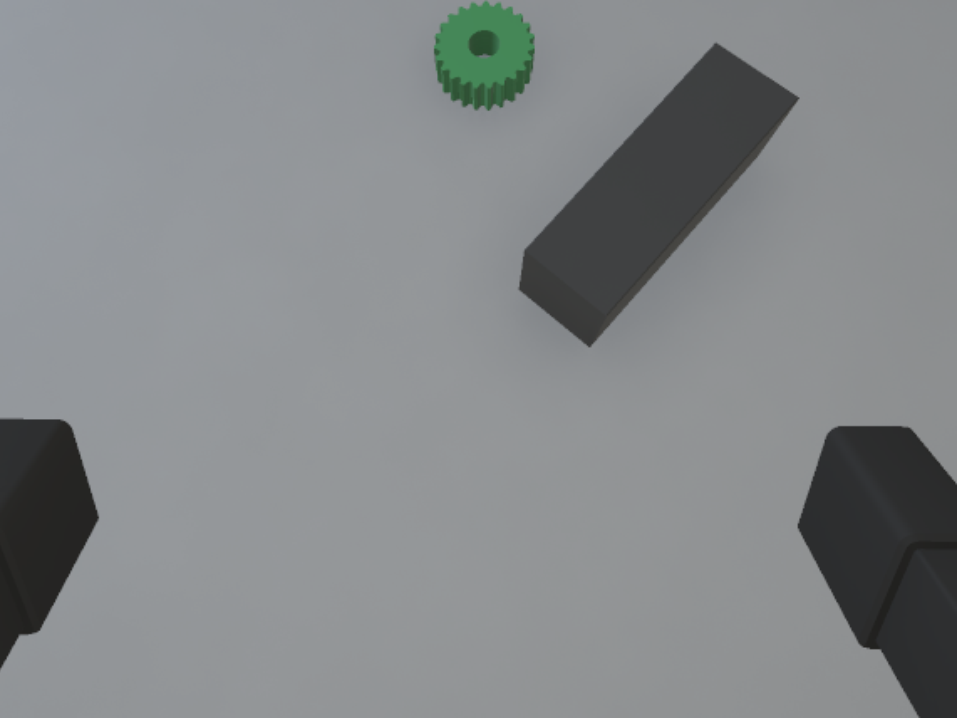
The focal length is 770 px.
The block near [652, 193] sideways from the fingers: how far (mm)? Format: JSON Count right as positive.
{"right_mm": 70}
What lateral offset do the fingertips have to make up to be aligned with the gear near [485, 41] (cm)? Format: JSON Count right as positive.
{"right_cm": 1.6}
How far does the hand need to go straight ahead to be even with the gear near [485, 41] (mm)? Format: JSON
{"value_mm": 265}
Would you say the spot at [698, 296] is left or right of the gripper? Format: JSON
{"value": "right"}
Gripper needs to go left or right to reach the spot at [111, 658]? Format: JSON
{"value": "left"}
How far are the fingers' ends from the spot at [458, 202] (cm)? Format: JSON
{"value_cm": 22.9}
